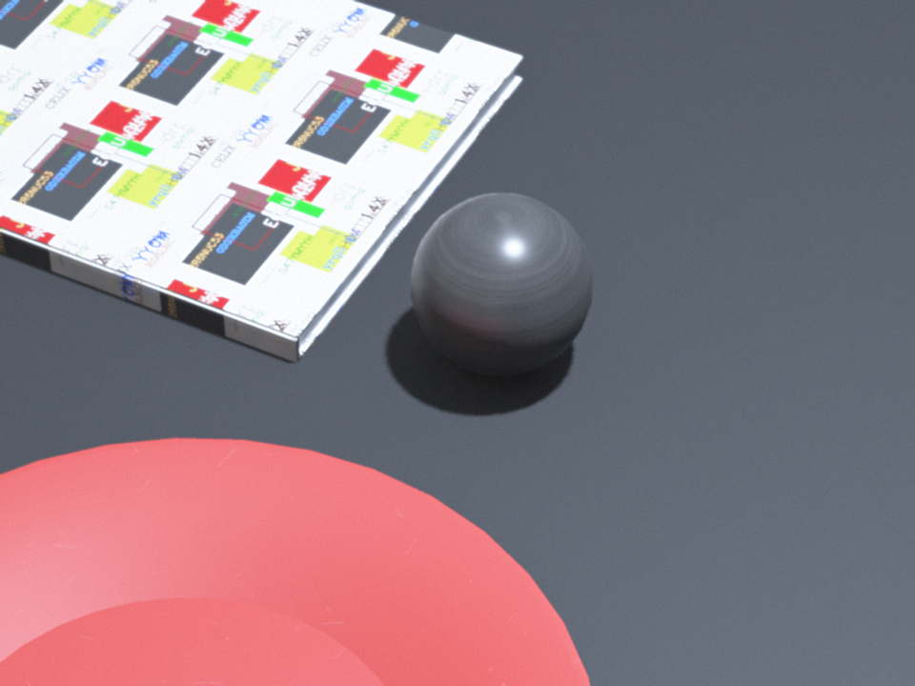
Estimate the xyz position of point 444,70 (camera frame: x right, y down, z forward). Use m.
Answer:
(-0.004, -0.094, 1.022)

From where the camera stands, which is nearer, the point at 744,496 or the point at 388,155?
the point at 744,496

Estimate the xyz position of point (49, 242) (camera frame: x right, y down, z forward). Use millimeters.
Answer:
(-133, -33, 960)

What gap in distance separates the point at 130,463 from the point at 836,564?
21.2cm

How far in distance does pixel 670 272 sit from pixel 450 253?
0.098 m

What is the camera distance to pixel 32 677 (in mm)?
840

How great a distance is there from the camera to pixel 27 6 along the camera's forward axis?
104.8cm

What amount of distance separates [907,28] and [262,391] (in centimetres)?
28.6

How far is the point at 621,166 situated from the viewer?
1.002 metres

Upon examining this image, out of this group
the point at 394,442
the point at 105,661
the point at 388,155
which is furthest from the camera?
the point at 388,155

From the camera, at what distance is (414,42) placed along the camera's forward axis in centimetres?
103.3

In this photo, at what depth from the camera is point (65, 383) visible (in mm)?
929

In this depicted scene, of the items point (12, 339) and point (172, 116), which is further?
point (172, 116)

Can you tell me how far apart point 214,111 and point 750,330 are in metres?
0.201

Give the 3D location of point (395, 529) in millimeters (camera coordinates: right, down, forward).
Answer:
(-18, 54, 865)

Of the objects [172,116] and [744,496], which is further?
[172,116]

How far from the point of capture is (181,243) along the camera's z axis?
960 mm

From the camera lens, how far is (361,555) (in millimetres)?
862

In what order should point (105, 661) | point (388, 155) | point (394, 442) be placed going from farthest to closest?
point (388, 155) > point (394, 442) > point (105, 661)

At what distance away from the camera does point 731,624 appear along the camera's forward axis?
858 millimetres

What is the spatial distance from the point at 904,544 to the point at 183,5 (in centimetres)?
33.7

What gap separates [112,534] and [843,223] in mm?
273

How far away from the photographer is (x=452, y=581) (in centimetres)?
85.1
